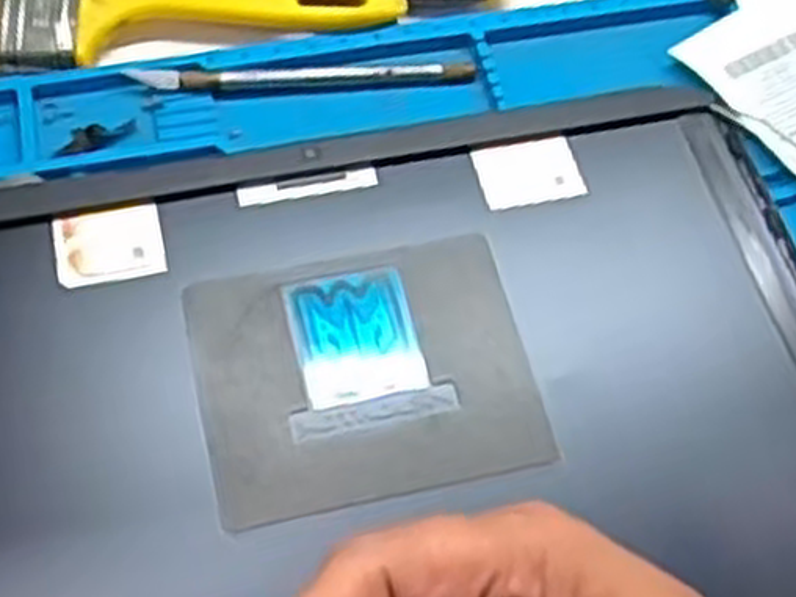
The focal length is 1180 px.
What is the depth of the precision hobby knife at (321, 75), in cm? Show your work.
Edge pixels: (138, 84), (477, 73)
Actual size parallel to the image plane ≈ 14.7 cm
Size in the image = √((477 - 138)² + (84 - 73)²) = 339 px
Depth = focal length × actual size / size in the image = 1180 × 14.7 / 339 = 51.2 cm
